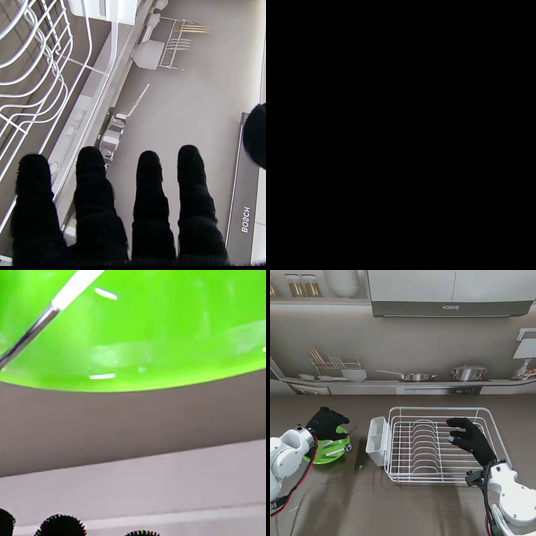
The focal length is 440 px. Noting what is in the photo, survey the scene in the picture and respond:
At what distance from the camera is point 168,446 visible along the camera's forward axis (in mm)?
409

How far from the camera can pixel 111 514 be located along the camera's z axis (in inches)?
15.81

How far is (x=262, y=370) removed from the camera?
304 mm

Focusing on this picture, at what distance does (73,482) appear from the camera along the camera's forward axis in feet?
1.403

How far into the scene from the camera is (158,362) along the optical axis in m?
0.174

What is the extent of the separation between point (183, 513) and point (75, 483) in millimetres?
104

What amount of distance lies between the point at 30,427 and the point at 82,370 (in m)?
0.184

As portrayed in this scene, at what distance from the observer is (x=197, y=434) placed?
388 mm

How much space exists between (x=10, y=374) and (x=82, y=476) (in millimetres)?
284

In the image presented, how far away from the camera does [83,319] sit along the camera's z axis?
16.4 centimetres

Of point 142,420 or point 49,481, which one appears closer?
point 142,420

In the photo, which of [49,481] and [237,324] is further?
[49,481]

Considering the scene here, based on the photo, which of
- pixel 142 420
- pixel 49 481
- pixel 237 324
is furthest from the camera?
pixel 49 481

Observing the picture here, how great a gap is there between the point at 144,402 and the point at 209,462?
0.116m

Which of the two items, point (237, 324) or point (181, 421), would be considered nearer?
point (237, 324)

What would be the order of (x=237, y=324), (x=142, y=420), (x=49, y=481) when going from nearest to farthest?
(x=237, y=324)
(x=142, y=420)
(x=49, y=481)

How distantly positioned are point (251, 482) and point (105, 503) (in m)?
0.120

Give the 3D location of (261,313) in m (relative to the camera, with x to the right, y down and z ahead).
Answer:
(0.040, -0.028, 0.170)

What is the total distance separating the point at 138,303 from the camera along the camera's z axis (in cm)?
16.9

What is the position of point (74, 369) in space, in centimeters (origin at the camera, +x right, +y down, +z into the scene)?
(-2.2, -1.3, 16.6)

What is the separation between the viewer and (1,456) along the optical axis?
0.392m

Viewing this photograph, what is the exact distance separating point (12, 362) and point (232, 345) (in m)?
0.077

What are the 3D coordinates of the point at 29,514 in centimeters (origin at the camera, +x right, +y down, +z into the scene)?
(-9.9, 11.0, 41.8)
